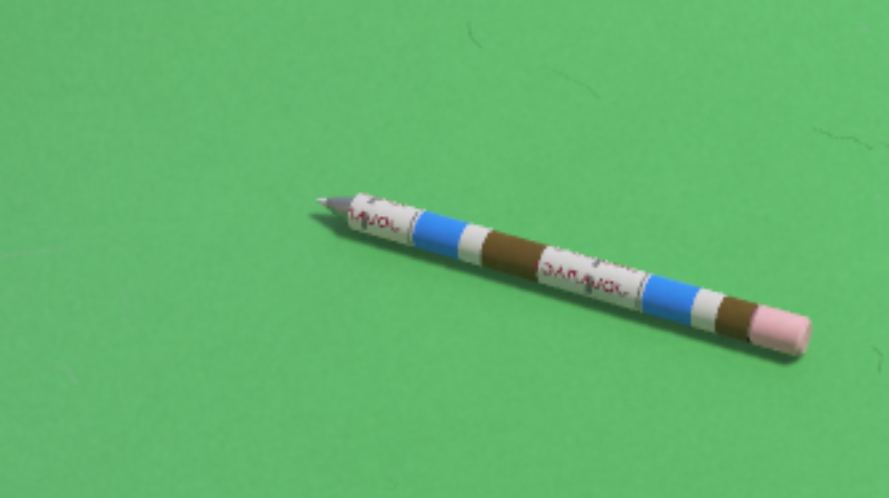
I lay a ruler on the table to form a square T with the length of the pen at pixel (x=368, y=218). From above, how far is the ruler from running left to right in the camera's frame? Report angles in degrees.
58°

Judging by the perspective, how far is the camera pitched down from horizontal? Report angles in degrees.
40°

